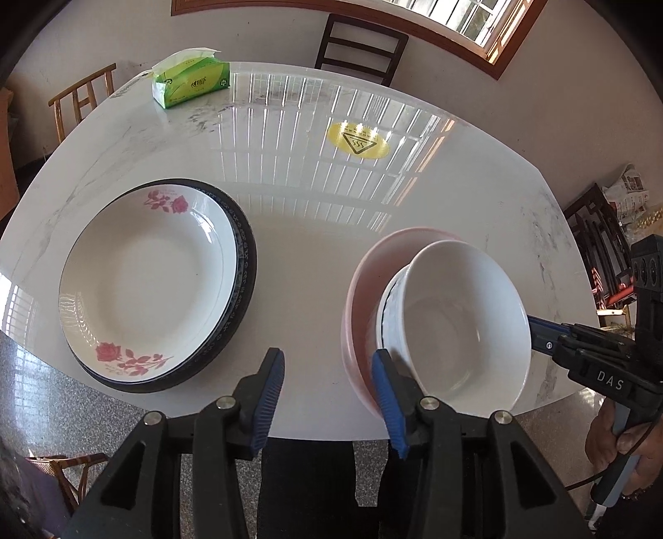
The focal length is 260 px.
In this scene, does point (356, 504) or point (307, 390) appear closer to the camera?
point (307, 390)

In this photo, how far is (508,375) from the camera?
13.8cm

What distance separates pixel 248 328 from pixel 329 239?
0.118 metres

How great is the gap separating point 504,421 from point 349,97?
548 mm

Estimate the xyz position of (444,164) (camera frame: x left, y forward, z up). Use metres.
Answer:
(-0.205, 0.374, 0.212)

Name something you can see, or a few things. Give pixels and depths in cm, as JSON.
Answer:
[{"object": "plain white bowl", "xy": [464, 328], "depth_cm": 17.4}, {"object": "dark-rimmed plate", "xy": [245, 265], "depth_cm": 18.1}, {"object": "pink plate", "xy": [361, 290], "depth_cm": 15.1}, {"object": "white marble desk", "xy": [414, 199], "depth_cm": 31.1}, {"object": "rose-patterned plate", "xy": [145, 286], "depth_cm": 17.6}]

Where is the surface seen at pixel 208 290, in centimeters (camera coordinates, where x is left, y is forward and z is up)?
(9.1, 18.1, -0.3)

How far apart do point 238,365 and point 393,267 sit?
13.7 cm

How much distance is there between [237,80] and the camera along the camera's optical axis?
14.40 inches

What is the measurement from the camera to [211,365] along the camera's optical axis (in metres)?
0.180

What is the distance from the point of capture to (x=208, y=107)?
311 millimetres

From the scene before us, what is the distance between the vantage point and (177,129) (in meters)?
0.277

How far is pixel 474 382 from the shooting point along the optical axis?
0.155m

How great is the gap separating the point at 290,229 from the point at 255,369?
13.6 cm

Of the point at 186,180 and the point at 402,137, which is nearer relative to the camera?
the point at 186,180

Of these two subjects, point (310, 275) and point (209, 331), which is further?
point (310, 275)

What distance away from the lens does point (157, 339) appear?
0.525 feet

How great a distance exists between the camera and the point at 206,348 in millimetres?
147
